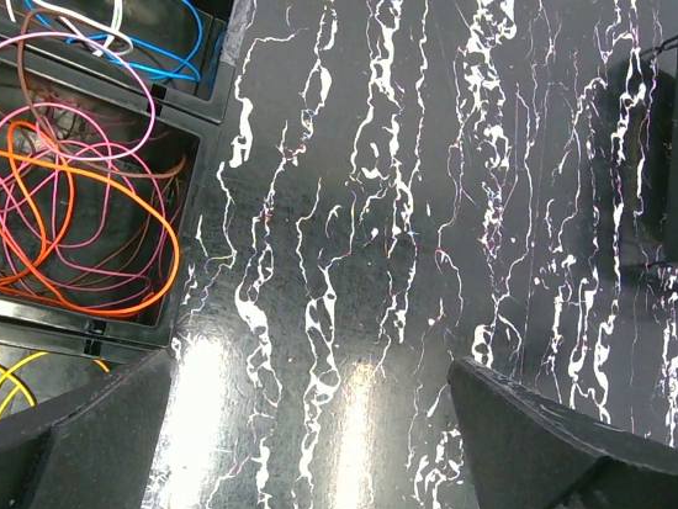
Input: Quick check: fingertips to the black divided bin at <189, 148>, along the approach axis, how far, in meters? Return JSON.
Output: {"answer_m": 0.147}
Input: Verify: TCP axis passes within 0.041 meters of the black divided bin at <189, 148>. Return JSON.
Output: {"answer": false}
